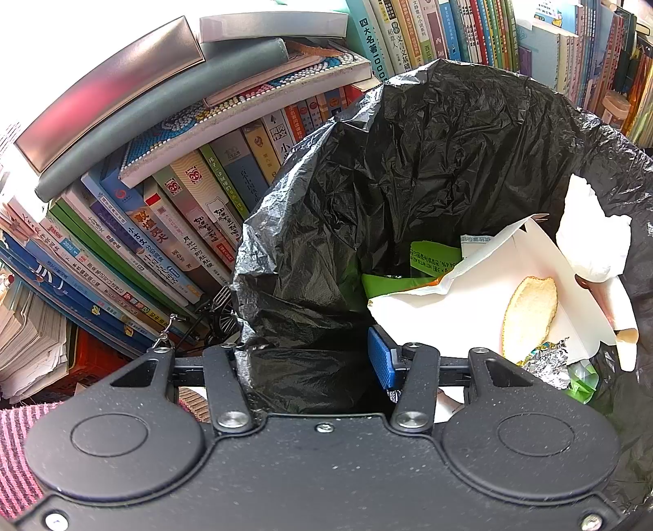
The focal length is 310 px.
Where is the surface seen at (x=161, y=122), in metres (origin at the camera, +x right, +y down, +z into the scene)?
(-0.122, -0.104, 0.206)

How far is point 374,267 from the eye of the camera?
0.751ft

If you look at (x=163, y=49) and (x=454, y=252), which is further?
(x=454, y=252)

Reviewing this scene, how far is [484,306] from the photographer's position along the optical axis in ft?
0.61

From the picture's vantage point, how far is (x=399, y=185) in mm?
200

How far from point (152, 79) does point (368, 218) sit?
177 mm

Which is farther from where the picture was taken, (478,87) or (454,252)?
(454,252)

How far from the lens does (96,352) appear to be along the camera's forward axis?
0.26m

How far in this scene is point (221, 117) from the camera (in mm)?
191

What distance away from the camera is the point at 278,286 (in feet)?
0.39

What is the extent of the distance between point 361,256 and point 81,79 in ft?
0.78

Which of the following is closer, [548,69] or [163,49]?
[163,49]

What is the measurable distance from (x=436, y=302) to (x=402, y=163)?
0.314 feet

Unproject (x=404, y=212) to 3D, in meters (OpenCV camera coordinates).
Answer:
(0.063, -0.031, 0.218)

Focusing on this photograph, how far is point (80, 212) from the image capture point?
194mm

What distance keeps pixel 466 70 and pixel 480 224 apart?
13.3 cm

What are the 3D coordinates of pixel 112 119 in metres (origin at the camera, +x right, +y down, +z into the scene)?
(-0.142, -0.095, 0.166)

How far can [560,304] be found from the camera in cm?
17.7

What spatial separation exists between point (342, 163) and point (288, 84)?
0.290 ft

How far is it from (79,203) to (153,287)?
0.12 metres

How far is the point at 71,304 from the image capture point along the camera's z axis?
22.0 centimetres
